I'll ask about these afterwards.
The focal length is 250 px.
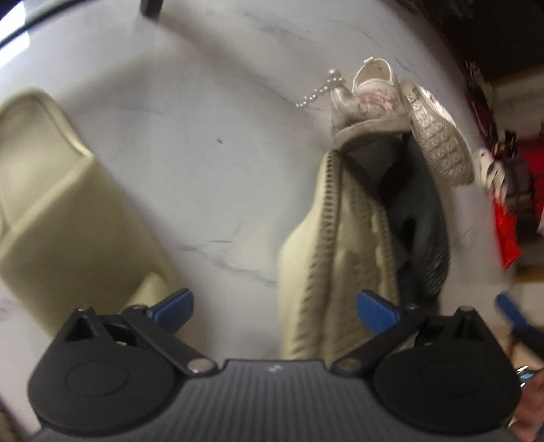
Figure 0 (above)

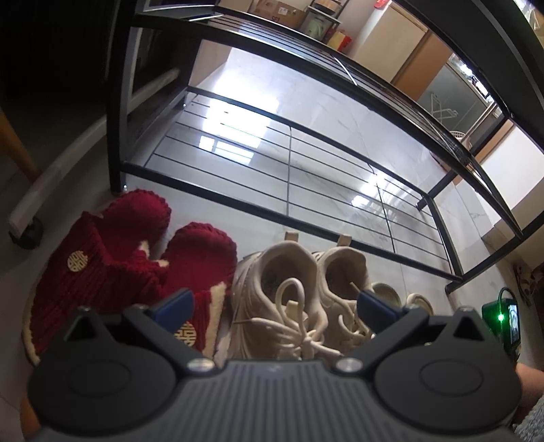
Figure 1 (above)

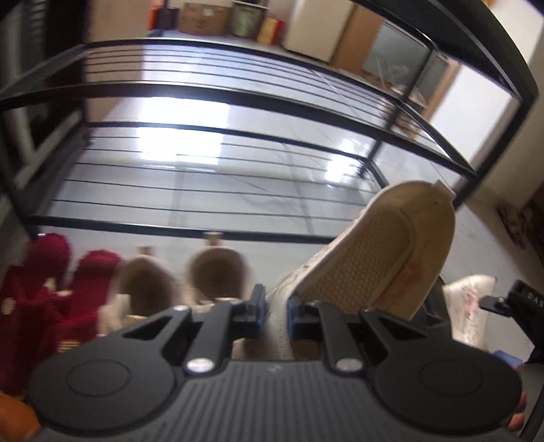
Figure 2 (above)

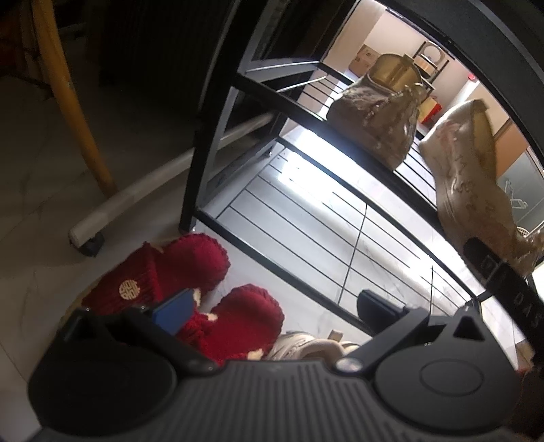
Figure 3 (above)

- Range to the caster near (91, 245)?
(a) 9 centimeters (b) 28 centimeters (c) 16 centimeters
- b
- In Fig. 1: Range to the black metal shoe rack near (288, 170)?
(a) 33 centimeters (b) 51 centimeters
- b
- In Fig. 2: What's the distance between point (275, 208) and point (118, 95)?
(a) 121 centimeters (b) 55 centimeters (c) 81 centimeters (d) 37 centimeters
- d
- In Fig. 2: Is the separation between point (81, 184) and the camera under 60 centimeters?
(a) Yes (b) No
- a
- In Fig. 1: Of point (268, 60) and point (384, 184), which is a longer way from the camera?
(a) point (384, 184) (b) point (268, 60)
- b
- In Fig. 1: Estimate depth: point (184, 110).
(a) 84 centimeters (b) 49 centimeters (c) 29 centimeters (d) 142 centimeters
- b
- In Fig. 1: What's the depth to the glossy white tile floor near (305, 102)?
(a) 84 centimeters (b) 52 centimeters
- a
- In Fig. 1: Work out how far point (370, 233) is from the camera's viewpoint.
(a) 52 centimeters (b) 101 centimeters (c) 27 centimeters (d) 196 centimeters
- a
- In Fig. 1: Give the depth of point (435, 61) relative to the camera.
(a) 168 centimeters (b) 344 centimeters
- a
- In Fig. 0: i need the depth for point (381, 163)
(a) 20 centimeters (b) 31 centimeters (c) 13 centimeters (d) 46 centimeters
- b
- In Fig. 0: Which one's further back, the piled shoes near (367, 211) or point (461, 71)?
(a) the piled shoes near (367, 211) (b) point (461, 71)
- b
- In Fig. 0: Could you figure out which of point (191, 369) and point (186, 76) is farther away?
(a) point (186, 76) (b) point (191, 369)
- a
